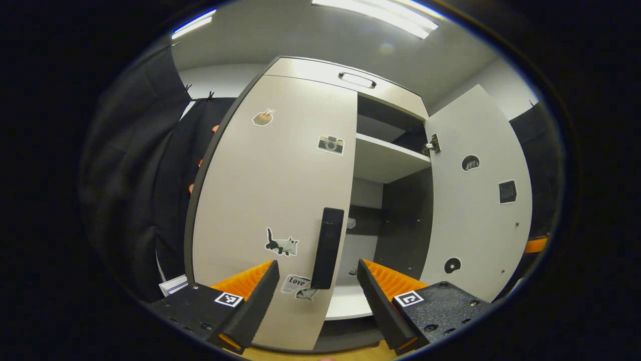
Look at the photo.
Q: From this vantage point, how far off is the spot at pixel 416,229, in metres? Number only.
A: 0.372
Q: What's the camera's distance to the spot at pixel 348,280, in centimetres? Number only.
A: 52.0
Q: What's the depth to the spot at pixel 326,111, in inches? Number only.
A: 11.9
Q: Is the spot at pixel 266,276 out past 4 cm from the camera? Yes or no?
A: yes
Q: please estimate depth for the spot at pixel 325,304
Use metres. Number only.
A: 0.209
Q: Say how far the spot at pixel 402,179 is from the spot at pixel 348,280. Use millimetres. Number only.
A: 481
